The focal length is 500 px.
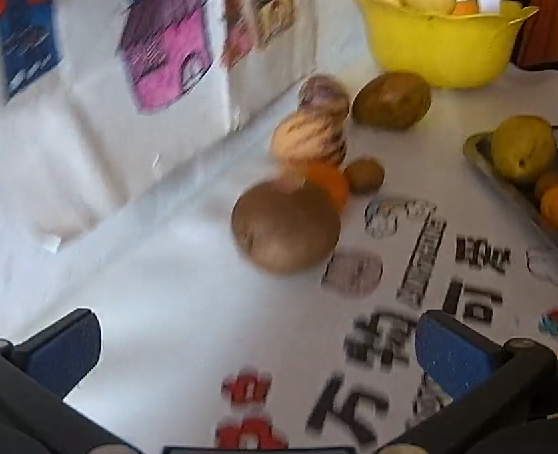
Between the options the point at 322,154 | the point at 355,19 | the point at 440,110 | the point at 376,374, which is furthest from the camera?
the point at 355,19

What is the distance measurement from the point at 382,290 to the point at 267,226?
74mm

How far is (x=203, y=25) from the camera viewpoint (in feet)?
0.993

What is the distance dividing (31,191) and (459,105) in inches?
16.82

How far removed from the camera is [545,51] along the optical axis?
0.913m

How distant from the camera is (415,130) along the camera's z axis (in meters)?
0.437

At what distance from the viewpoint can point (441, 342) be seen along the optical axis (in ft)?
0.398

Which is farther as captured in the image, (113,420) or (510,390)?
(113,420)

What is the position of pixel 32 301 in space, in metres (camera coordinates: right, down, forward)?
(-0.132, 0.042, 0.241)

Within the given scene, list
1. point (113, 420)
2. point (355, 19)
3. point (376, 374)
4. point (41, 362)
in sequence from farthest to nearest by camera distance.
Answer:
point (355, 19), point (376, 374), point (113, 420), point (41, 362)

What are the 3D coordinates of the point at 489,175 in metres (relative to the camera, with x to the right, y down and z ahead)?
(0.162, -0.038, 0.355)

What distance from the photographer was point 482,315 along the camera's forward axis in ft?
0.827

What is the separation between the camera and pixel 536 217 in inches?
11.88

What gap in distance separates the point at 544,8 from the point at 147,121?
93.0cm

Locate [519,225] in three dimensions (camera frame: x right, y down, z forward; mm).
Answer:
(168, 1, 318)

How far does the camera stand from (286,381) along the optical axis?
22.1cm

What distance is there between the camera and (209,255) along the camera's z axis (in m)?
0.296

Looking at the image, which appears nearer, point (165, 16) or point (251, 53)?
point (165, 16)

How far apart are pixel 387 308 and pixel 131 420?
0.142 m

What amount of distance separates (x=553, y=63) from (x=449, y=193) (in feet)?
2.771

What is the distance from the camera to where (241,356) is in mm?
233

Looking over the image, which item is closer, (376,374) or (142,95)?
(376,374)

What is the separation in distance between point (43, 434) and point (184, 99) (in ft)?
0.882
